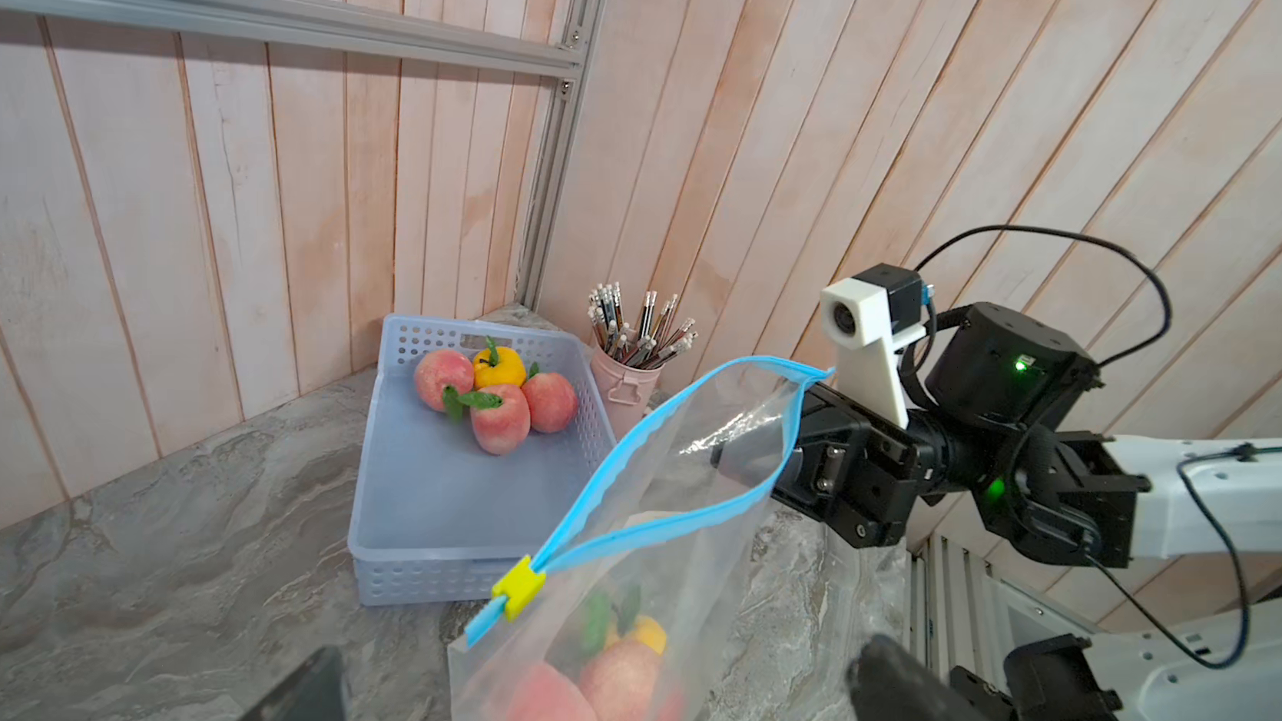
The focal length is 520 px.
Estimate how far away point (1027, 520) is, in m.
0.32
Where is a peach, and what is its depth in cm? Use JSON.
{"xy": [445, 368], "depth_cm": 59.3}
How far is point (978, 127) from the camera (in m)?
0.56
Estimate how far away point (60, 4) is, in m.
0.29
